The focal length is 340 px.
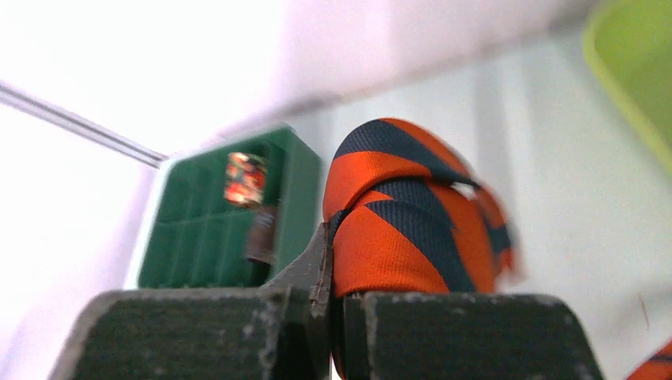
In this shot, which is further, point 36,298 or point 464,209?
point 36,298

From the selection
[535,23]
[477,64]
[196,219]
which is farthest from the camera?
[196,219]

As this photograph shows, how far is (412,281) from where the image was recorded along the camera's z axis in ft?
0.274

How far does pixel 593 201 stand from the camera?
32.6 centimetres

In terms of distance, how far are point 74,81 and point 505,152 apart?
70.7 cm

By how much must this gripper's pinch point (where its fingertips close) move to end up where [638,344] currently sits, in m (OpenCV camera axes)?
(0.243, 0.107, 0.124)

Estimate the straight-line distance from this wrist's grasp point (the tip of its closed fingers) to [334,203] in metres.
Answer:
0.024

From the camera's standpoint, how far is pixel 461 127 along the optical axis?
17.00 inches

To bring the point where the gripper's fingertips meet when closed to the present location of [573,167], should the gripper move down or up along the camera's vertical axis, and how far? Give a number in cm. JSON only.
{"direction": "up", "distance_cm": 4.1}

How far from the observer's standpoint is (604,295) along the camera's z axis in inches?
11.65

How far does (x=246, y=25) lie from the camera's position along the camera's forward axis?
0.454 metres

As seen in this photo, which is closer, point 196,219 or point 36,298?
point 196,219

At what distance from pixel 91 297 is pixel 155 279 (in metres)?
0.286

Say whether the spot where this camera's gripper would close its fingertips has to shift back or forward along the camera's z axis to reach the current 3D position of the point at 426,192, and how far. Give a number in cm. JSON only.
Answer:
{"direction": "back", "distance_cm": 3.6}

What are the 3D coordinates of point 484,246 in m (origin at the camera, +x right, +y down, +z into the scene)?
(0.047, 0.018, 0.111)

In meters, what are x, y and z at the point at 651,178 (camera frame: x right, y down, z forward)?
(0.285, -0.011, 0.307)

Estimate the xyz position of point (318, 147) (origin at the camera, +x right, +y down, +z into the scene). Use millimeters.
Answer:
(-34, -70, 559)

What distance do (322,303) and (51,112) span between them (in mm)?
863

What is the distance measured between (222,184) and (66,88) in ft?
1.167

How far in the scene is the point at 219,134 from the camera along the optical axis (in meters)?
0.714

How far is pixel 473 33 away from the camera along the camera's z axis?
0.431 m

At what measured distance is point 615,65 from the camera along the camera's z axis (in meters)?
0.334

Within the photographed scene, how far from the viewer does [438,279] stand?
0.286 feet

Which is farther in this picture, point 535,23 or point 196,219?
point 196,219

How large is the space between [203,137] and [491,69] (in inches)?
22.65

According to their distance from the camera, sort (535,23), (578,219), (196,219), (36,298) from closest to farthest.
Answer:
(578,219) < (535,23) < (196,219) < (36,298)

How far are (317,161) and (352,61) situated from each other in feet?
0.517
